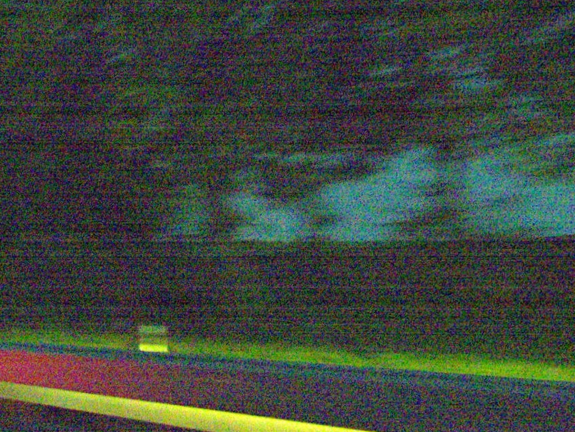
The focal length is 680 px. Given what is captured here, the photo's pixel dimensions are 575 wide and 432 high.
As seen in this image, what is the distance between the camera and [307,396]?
37.3ft

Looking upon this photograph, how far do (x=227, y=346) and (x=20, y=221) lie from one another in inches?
423

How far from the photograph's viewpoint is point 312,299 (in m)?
18.9

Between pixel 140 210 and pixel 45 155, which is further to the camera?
pixel 45 155

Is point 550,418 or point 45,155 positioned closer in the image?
point 550,418

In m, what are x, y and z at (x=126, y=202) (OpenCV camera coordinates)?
(-5.40, -0.47, 22.59)

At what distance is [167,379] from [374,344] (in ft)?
18.6

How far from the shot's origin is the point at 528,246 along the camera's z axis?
17247mm

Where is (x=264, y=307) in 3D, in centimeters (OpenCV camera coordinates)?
(-67, 251, 1930)

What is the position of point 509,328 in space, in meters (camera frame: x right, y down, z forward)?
(4.81, 2.45, 16.02)

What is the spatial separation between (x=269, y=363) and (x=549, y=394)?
6.49 m

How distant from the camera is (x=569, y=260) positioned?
59.3 ft

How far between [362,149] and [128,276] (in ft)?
27.6

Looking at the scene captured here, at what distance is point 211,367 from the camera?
18.1 metres

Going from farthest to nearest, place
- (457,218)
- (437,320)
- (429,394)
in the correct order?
(457,218) > (437,320) > (429,394)

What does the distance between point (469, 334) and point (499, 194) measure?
10.8 ft

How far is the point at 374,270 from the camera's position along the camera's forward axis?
1872cm

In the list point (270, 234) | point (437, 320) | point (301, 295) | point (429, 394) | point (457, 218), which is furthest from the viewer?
point (270, 234)

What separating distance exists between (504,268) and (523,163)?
393cm

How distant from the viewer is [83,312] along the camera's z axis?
2410 cm

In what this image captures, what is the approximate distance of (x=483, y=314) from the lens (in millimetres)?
16799

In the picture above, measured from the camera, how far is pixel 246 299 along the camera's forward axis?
1912 cm

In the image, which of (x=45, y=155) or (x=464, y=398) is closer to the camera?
(x=464, y=398)
